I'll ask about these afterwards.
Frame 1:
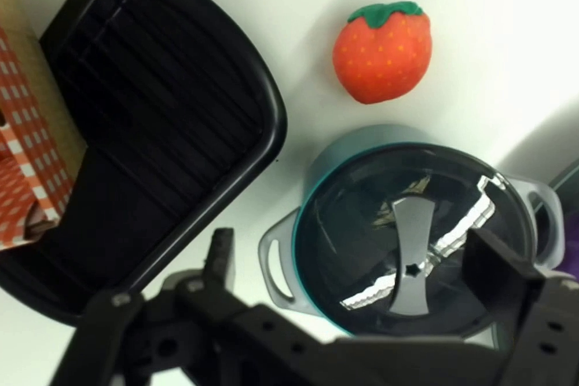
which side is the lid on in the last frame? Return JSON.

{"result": "right"}

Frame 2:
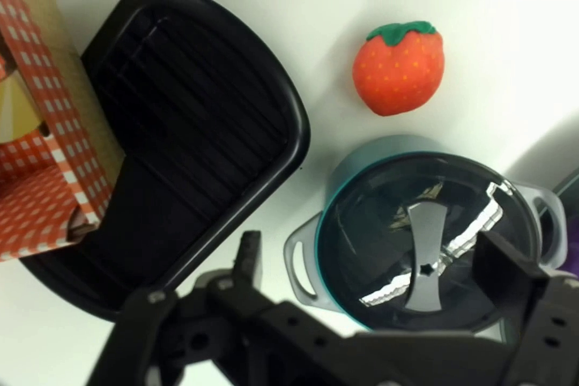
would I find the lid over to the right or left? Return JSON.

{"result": "right"}

